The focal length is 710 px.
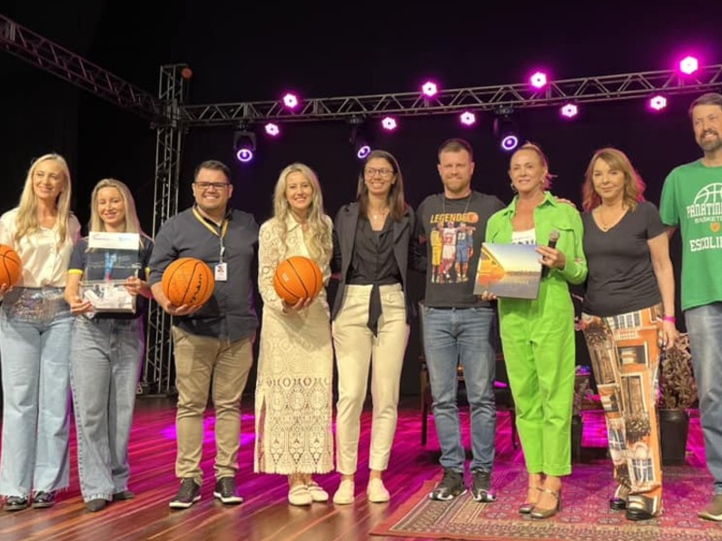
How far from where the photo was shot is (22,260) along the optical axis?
3.43 m

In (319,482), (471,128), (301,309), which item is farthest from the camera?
(471,128)

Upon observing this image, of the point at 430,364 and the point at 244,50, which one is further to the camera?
the point at 244,50

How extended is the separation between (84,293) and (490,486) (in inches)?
83.0

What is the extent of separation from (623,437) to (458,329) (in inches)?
33.7

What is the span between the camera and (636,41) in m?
7.68

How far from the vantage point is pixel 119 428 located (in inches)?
138

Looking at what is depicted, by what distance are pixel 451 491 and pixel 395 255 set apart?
1.15 metres

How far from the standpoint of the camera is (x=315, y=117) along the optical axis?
8234mm

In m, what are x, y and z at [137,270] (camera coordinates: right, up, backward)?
(-1.07, 0.00, -3.45)

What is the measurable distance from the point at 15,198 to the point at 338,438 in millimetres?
5766

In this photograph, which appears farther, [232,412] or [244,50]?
[244,50]

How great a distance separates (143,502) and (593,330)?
7.38 feet

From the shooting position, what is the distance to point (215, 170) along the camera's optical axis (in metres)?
3.45

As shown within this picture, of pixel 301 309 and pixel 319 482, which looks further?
pixel 319 482

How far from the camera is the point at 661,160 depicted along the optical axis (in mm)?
7569

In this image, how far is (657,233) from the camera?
2943 mm

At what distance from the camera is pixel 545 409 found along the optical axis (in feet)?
9.93

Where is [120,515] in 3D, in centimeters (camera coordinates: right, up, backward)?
(-107, -108, -322)

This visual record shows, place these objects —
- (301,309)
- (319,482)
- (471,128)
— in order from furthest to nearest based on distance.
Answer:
(471,128) > (319,482) > (301,309)

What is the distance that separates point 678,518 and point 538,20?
21.1ft

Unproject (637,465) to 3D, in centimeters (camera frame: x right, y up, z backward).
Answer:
(116, -81, -294)

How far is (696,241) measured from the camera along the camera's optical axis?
295cm
